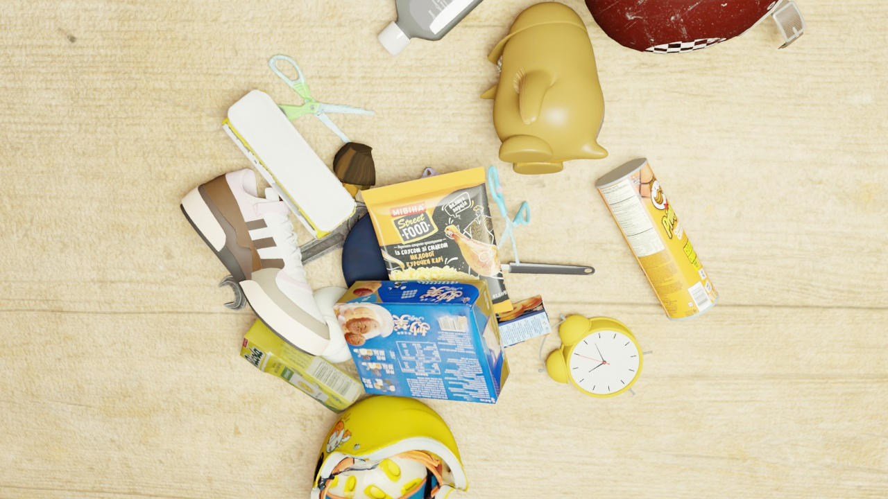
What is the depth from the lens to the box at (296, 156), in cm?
87.2
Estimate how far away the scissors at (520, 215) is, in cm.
84.6
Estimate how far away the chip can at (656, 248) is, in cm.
86.2
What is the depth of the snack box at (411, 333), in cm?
85.8
